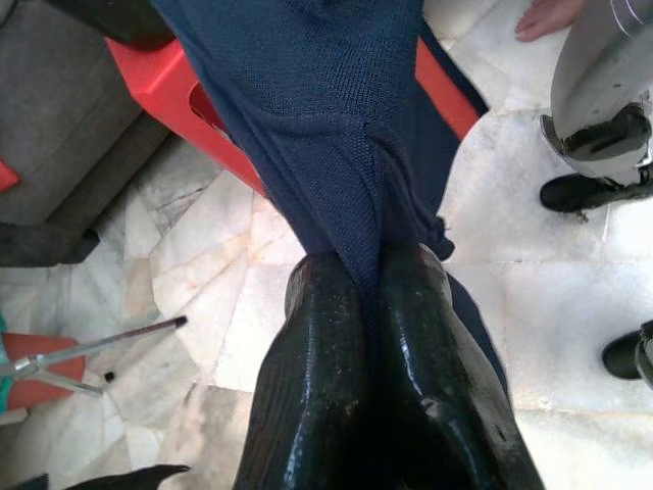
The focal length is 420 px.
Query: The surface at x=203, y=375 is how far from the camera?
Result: 107.9 centimetres
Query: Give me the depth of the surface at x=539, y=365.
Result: 73.2 centimetres
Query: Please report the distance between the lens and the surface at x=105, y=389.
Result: 123.4 centimetres
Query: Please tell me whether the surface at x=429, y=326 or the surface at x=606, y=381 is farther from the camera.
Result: the surface at x=606, y=381
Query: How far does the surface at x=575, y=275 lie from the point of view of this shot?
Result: 73.3 centimetres
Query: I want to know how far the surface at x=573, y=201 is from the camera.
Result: 72.5 centimetres
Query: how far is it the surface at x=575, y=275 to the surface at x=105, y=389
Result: 127.0 centimetres
